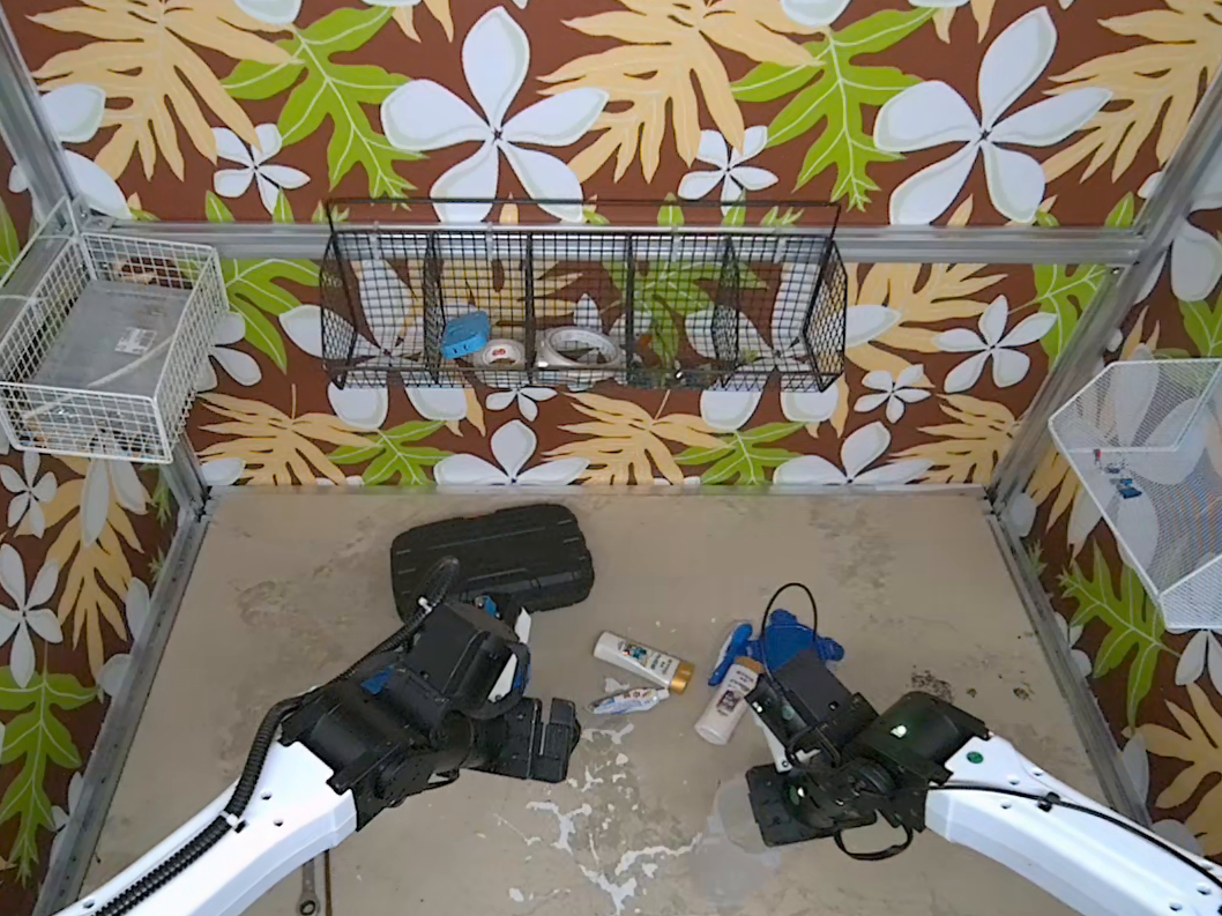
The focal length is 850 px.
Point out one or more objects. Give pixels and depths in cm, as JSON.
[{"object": "clear cup at back", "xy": [697, 551], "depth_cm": 114.9}, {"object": "blue toothbrush", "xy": [739, 645], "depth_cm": 105.6}, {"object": "white tape roll in basket", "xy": [573, 341], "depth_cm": 100.3}, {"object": "blue tape roll in basket", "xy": [467, 333], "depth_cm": 97.8}, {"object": "black wire basket back", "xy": [665, 296], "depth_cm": 99.3}, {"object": "white wire basket", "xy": [103, 345], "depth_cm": 87.1}]
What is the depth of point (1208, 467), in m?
0.88
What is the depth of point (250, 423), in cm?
118.3
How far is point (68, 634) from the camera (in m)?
0.97
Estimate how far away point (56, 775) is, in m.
0.94
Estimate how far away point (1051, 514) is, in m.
1.17
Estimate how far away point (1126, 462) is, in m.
1.01
